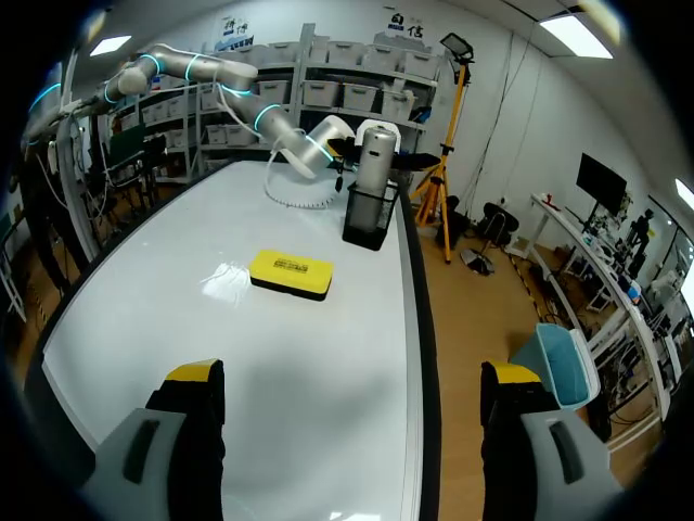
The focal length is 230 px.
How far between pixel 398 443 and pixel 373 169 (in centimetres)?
34.7

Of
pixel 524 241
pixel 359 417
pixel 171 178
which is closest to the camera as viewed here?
pixel 359 417

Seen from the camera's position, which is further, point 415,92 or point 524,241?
point 524,241

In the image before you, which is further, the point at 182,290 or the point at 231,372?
the point at 182,290

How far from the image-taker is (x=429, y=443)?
16.9 cm

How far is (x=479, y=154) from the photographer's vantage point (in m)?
2.092

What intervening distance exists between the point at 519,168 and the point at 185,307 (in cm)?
317.1

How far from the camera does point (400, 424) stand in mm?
181

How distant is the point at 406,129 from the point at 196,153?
236.9 centimetres

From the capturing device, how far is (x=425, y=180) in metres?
2.060

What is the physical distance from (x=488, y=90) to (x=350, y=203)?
2631 mm

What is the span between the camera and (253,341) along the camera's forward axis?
0.230 meters

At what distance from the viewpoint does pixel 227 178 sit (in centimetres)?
57.6

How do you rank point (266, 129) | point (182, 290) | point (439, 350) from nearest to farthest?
point (182, 290)
point (266, 129)
point (439, 350)

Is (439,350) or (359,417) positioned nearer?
(359,417)

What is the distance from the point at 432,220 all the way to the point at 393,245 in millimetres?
1935

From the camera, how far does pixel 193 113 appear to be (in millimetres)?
1665

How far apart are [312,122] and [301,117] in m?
0.119

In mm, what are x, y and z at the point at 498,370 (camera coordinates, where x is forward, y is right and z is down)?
(70, 58, 41)

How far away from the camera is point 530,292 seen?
1.698 m

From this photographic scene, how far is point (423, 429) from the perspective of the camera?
18.1 centimetres

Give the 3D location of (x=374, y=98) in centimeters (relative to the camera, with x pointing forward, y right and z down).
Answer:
(159.8, 19.1, -145.8)

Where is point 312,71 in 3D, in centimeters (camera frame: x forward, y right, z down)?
(148.6, -36.1, -175.7)
